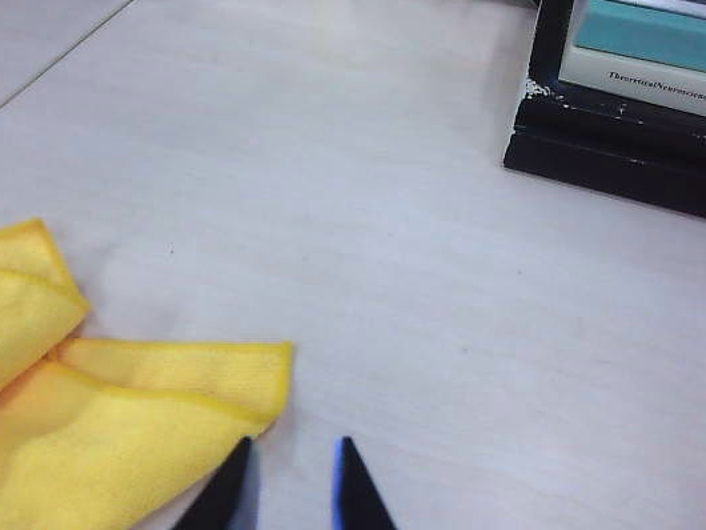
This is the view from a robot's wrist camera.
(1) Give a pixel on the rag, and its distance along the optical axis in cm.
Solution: [80, 424], 23.8 centimetres
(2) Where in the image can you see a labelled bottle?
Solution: Labelled bottle not visible
